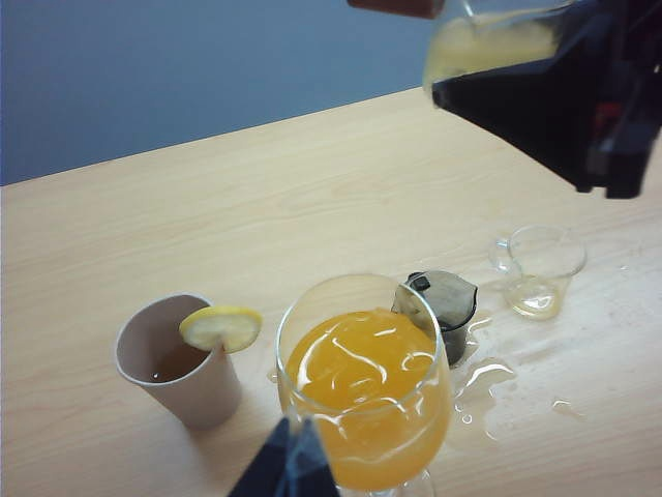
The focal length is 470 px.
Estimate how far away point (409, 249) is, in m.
0.486
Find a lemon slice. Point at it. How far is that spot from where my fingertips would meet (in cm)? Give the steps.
Where the fingertips would meet: pixel (293, 438), depth ~ 9.5 cm
Lemon slice: pixel (219, 327), depth ~ 31.5 cm
Forward = object depth - fingertip depth = 31.5 - 9.5 = 22.0 cm
Right of the fingertips ~ -7.1 cm
Down from the fingertips ~ 1.4 cm
Total distance = sqrt(forward**2 + right**2 + down**2) = sqrt(22.0**2 + (-7.1)**2 + 1.4**2) = 23.2 cm
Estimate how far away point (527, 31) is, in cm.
20.1
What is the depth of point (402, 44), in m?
0.669
